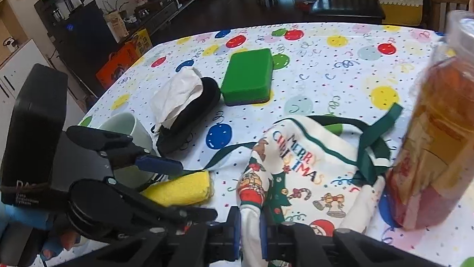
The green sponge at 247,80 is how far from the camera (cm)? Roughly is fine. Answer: 35 cm
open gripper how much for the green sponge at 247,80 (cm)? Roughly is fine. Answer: 7 cm
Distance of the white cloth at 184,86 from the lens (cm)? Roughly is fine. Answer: 33 cm
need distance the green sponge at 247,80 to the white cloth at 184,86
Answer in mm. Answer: 89 mm
